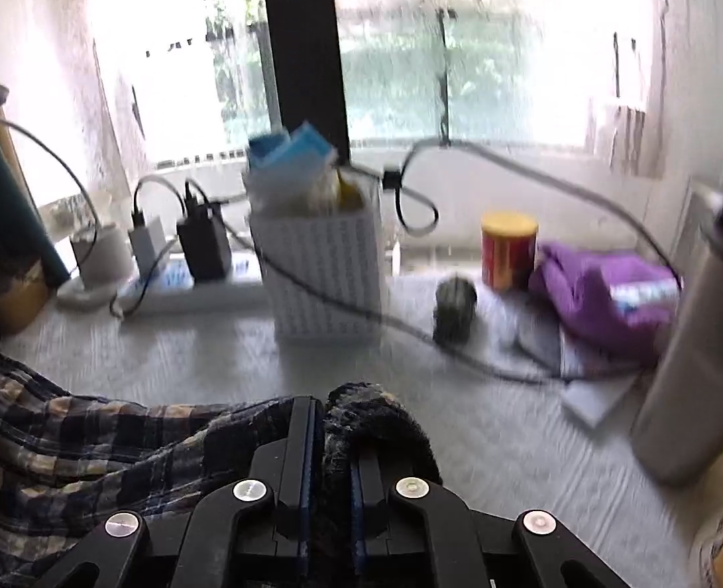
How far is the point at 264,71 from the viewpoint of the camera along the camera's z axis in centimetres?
39.8

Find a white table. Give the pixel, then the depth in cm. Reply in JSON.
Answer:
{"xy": [213, 355], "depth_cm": 34.7}

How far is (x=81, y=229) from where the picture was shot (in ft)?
1.50

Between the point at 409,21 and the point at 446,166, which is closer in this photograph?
the point at 409,21

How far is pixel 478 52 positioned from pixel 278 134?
0.749 ft

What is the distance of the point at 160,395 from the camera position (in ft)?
1.01

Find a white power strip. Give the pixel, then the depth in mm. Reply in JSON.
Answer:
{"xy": [193, 287], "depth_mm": 396}

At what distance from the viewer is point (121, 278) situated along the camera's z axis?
44.9 centimetres

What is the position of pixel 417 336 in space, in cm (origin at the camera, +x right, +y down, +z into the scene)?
(4.8, 3.6, 34.8)

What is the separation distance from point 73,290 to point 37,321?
0.213ft

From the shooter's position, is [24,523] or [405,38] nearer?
[24,523]

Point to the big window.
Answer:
[397, 50]

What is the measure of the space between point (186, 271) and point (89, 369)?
0.15 meters

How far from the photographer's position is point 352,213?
29.1 cm

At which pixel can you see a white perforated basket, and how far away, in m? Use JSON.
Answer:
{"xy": [331, 276], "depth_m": 0.319}

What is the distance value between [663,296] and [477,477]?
0.23 metres

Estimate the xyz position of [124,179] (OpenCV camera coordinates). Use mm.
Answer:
(-302, -150, 449)

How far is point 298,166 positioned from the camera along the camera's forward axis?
27.3 cm

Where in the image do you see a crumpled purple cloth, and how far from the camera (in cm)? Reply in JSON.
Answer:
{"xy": [596, 296], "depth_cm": 26.9}

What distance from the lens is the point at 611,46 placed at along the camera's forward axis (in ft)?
1.08

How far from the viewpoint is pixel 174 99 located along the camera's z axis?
0.41 m
